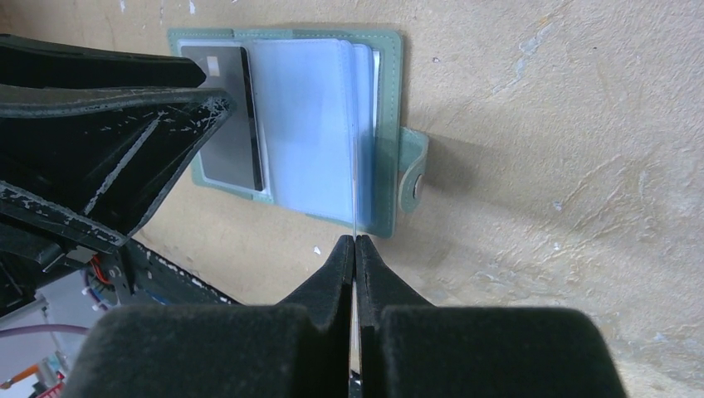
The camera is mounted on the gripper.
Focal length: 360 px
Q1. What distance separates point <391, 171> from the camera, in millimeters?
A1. 179 mm.

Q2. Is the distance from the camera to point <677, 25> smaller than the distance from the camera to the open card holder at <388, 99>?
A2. Yes.

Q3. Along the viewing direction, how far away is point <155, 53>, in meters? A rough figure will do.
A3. 0.24 m.

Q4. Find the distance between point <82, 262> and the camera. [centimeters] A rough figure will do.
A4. 15 cm.

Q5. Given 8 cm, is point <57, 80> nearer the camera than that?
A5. No.

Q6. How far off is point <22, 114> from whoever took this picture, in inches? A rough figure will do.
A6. 4 in.

